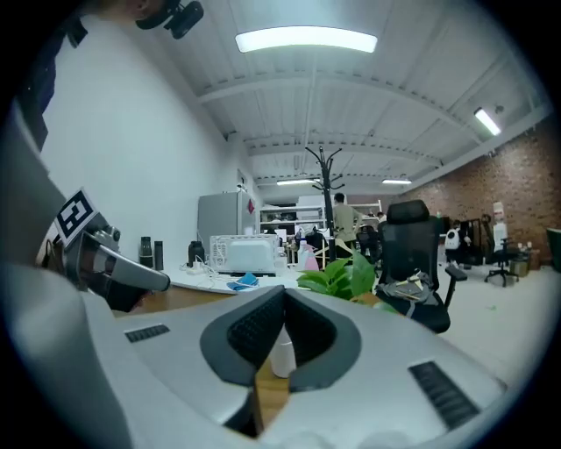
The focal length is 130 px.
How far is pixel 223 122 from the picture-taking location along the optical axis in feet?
5.936

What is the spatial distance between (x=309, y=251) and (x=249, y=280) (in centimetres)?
34.4

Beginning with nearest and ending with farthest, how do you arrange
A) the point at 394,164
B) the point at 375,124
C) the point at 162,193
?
the point at 162,193 < the point at 375,124 < the point at 394,164

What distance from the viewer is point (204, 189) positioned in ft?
5.131

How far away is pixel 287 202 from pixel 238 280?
3.905 meters

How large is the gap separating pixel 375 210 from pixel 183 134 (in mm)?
4991

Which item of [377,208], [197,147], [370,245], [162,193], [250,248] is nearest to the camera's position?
[250,248]

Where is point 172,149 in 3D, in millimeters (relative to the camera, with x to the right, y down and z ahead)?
(-1084, -722, 995)

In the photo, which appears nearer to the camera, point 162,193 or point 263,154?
point 162,193

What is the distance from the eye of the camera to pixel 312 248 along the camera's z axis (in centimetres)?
69.0

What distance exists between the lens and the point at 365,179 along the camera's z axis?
3711mm

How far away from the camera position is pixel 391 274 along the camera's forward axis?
0.824m

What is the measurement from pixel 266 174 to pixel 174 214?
315.3cm

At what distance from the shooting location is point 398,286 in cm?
74.7

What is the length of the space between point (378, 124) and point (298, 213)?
9.921 feet

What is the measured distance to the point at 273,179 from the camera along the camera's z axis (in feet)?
13.211

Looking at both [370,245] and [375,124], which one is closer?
[375,124]

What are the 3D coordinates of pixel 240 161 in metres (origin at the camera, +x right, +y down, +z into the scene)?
(-0.748, -1.101, 2.233)

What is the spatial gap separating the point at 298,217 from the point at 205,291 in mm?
3689

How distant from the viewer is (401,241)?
817 millimetres

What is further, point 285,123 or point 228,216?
point 285,123

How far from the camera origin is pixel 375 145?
2281mm

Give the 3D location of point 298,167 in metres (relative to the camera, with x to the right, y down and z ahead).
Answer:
(0.453, -1.509, 3.451)
